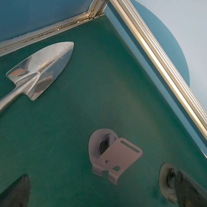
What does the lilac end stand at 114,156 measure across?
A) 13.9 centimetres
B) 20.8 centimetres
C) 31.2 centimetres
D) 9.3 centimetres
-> D
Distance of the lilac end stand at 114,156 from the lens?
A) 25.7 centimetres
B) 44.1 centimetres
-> A
